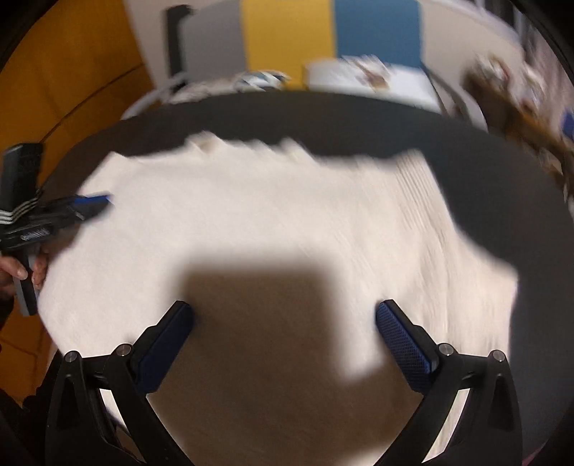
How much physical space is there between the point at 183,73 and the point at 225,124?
1.02 metres

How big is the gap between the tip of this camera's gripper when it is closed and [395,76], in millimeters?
845

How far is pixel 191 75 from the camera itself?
2.734ft

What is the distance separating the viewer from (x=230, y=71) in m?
0.79

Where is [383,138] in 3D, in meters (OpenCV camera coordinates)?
(0.131, -0.132, 0.247)

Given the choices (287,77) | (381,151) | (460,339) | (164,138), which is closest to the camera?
(460,339)

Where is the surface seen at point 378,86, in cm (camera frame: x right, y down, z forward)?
(30.9, -50.0, 54.2)

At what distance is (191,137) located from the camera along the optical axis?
31.5cm

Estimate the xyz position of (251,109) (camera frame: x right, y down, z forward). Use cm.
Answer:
(-5.7, -23.3, 34.2)

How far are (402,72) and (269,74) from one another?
55.7 centimetres

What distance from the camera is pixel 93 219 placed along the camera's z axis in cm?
18.1

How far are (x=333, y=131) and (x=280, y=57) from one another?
765mm

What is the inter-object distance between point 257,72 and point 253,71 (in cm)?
1.9

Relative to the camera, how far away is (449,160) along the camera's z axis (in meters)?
0.21

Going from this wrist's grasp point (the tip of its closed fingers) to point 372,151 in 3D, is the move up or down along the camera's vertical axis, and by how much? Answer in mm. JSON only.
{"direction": "up", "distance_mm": 141}

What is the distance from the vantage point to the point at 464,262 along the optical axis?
0.12 metres

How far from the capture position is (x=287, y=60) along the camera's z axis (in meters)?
0.70

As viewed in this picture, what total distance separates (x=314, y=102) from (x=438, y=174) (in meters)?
0.24

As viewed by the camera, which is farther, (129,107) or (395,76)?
(129,107)

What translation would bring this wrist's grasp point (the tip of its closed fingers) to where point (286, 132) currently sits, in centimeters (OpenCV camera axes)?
(0.3, -18.3, 14.7)

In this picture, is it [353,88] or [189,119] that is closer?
[189,119]

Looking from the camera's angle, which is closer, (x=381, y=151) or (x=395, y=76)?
(x=381, y=151)

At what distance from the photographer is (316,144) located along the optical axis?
0.25 metres

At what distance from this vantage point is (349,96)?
340 millimetres

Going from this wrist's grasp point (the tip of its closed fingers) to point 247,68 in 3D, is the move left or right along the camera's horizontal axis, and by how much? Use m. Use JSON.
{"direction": "left", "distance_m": 0.164}

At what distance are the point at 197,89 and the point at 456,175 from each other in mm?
1023

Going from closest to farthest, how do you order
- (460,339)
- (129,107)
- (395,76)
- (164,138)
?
(460,339)
(164,138)
(395,76)
(129,107)
